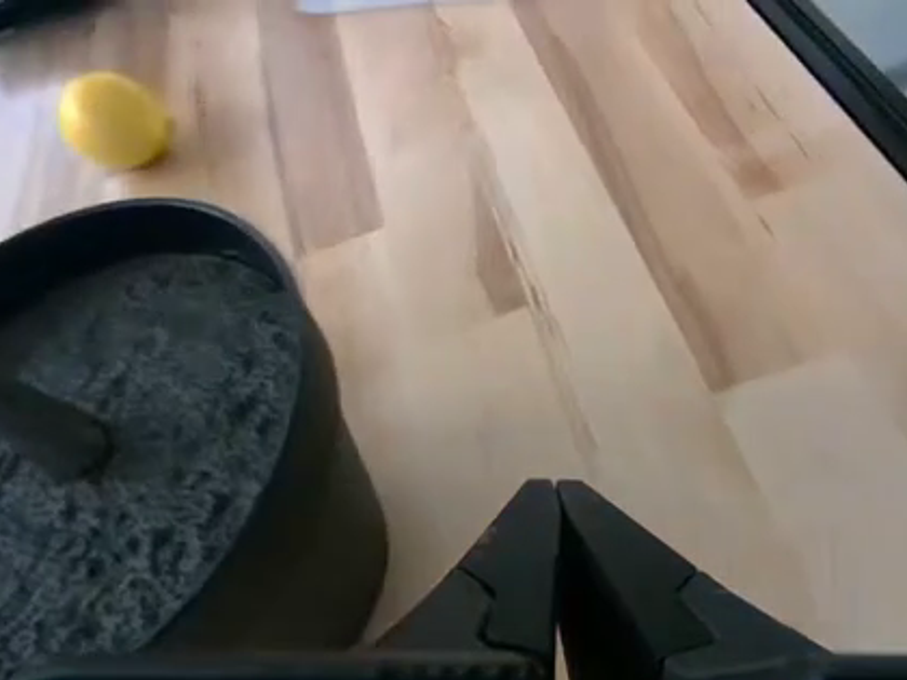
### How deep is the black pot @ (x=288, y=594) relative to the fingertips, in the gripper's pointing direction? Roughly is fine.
2 cm

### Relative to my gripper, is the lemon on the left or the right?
Left

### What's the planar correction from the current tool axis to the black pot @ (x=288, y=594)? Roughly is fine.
5 cm left, 3 cm down

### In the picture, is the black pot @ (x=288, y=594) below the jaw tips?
Yes

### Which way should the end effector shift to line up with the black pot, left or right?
Left

